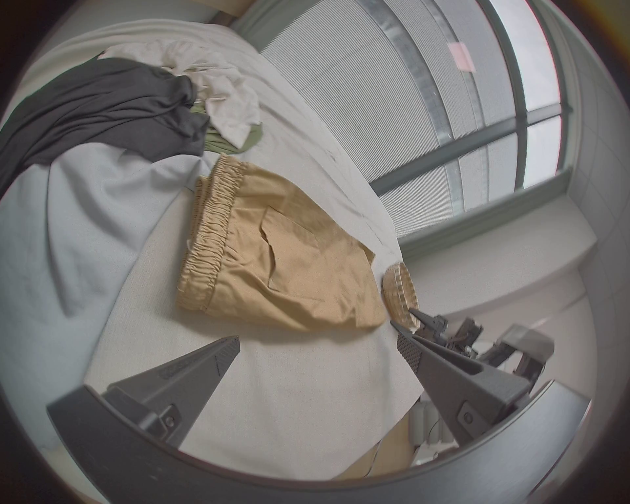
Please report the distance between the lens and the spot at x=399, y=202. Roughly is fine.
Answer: Approximately 145 cm.
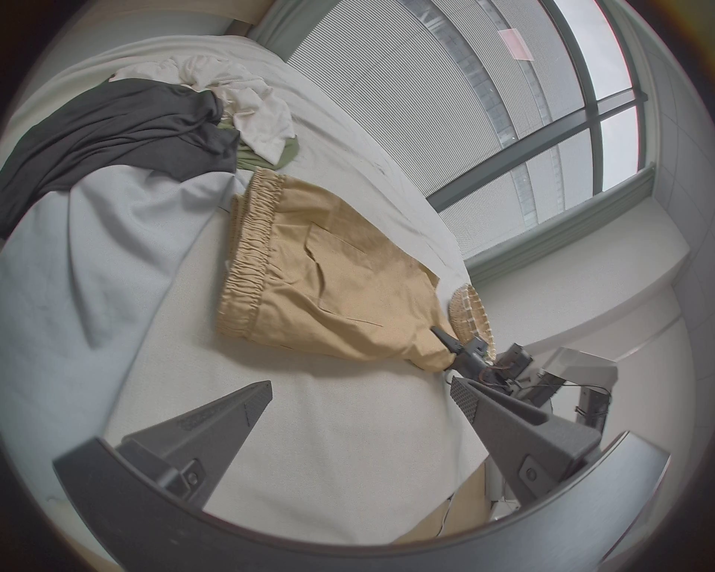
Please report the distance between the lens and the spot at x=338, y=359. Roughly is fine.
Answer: Approximately 22 cm.
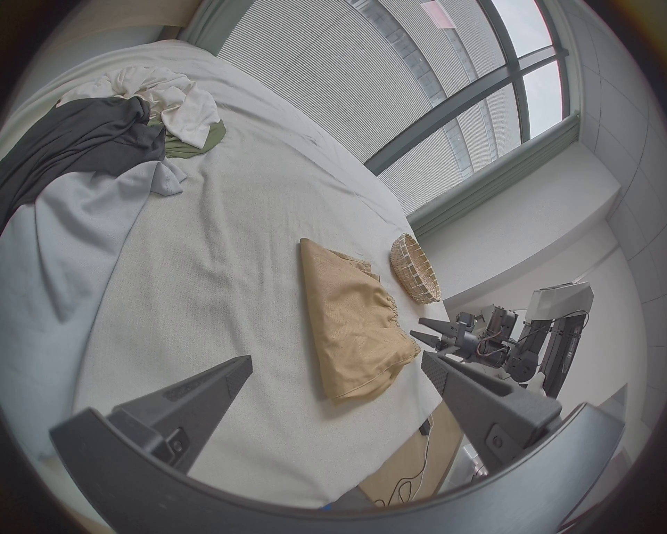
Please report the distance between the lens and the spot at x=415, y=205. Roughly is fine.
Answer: Approximately 168 cm.
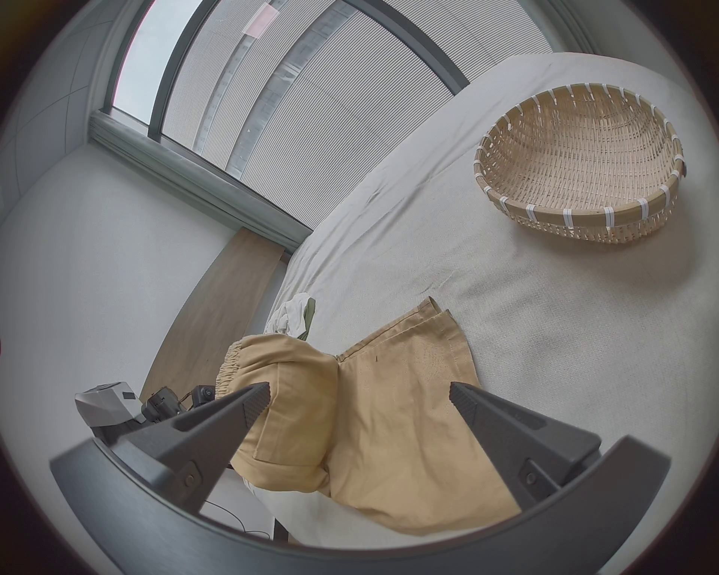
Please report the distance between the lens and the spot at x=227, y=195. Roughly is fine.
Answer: Approximately 109 cm.
